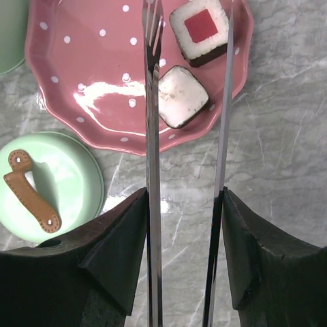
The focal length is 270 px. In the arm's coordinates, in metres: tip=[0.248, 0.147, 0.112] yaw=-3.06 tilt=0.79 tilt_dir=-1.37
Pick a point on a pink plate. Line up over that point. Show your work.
Pink plate: pixel (93, 88)
Where the gripper would land: (202, 171)
Offset right in the picture ≈ -0.100 m
Offset up in the picture ≈ 0.076 m
Picture right, in the arm's axes = (cos(yaw), sin(yaw)) = (cos(-3.06), sin(-3.06)) = (-0.997, -0.082)
Picture up, in the arm's axes = (-sin(yaw), cos(yaw)) = (0.082, -0.997)
Move = offset right × picture right + offset up × picture up = -0.100 × (-0.997, -0.082) + 0.076 × (0.082, -0.997) = (0.106, -0.068) m
Goal = tip + move = (0.248, 0.147) + (0.106, -0.068) = (0.354, 0.079) m
Length of the move = √(0.106² + (-0.068)²) = 0.126 m
Lined up before the move (within 0.02 m)? 0.126 ≥ 0.02, so no
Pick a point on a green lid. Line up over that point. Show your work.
Green lid: pixel (45, 187)
Where the gripper would land: (202, 171)
Offset right in the picture ≈ -0.140 m
Offset up in the picture ≈ -0.014 m
Picture right, in the arm's axes = (cos(yaw), sin(yaw)) = (cos(-3.06), sin(-3.06)) = (-0.997, -0.082)
Picture up, in the arm's axes = (-sin(yaw), cos(yaw)) = (0.082, -0.997)
Move = offset right × picture right + offset up × picture up = -0.140 × (-0.997, -0.082) + (-0.014) × (0.082, -0.997) = (0.138, 0.025) m
Goal = tip + move = (0.248, 0.147) + (0.138, 0.025) = (0.386, 0.172) m
Length of the move = √(0.138² + 0.025²) = 0.140 m
Lined up before the move (within 0.02 m)? 0.140 ≥ 0.02, so no
